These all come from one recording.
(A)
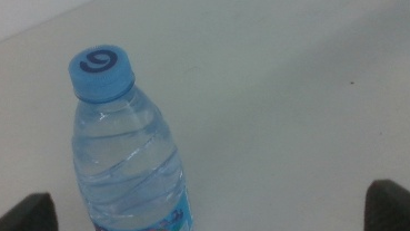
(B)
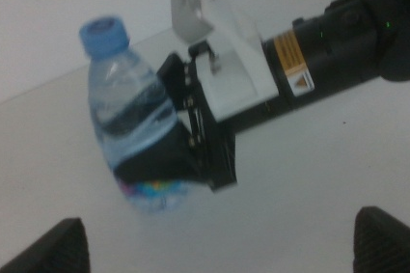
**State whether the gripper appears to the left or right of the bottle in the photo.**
Right

